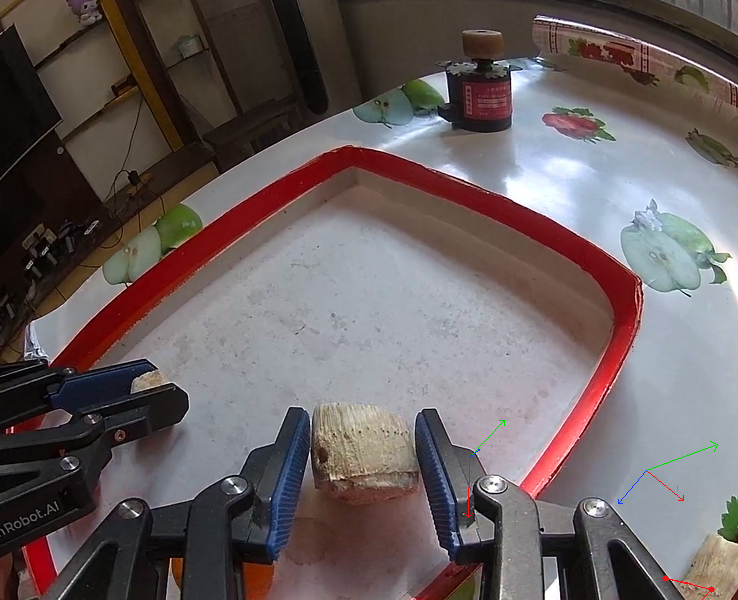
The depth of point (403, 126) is 29.8 cm.
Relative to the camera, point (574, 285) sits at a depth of 15.3 cm.
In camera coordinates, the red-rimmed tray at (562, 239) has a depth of 15.1 cm.
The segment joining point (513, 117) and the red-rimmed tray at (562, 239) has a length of 21.2 cm.
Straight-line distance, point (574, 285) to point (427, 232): 8.7 cm.
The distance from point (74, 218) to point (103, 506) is 203.9 cm.
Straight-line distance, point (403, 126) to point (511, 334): 23.1 cm.
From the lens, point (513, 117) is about 29.4 cm away.
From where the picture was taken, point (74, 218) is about 141.2 cm away.
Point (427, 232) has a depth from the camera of 19.9 cm.
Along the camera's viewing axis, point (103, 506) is 11.9 cm out.
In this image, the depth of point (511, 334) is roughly 14.9 cm.
